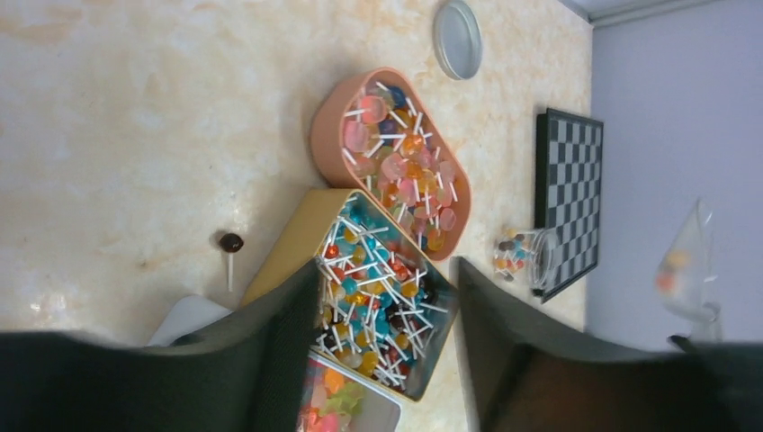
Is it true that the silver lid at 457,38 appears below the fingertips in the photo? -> no
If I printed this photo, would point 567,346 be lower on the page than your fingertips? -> yes
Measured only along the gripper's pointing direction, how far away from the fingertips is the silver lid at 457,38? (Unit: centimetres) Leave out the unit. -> 36.2
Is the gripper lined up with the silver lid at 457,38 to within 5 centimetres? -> no
